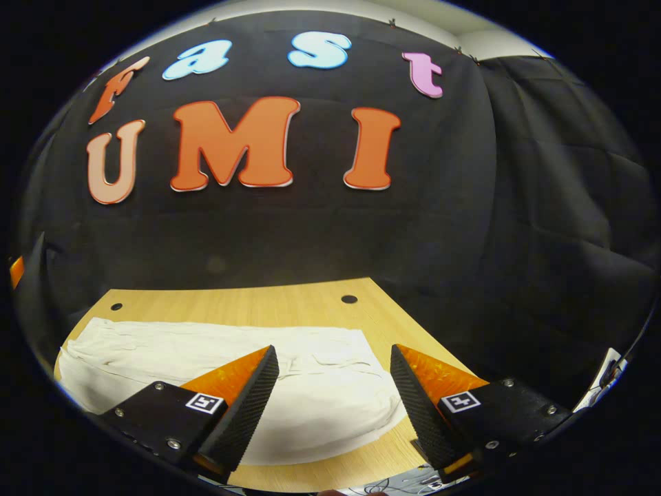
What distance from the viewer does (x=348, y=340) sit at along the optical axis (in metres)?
0.468

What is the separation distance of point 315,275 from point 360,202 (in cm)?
34.1

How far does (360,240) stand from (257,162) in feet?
1.538

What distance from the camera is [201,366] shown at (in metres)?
0.335

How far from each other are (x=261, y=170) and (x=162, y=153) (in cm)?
34.2

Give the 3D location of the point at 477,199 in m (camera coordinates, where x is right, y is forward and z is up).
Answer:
(0.706, 0.872, 0.270)

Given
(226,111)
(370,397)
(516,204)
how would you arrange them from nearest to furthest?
(370,397) < (226,111) < (516,204)

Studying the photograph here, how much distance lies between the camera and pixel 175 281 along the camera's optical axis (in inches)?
25.43

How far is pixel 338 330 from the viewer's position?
0.498 metres

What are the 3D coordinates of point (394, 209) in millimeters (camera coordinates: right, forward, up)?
(238, 794, 163)

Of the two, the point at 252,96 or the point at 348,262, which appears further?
the point at 348,262

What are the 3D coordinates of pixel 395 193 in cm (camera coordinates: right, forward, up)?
(23.9, 76.8, 22.7)

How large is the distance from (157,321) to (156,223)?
349mm

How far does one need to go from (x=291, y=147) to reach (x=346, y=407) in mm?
738

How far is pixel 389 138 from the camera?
662mm

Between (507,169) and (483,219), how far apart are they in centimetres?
33.7

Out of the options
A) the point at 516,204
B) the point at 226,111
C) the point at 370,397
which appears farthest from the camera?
the point at 516,204

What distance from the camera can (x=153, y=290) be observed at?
62.1 centimetres

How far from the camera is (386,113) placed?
0.613 meters

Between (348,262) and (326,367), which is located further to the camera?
(348,262)

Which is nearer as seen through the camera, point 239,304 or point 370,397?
point 370,397

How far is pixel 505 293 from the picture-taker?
69.9 cm

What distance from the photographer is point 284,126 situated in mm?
556
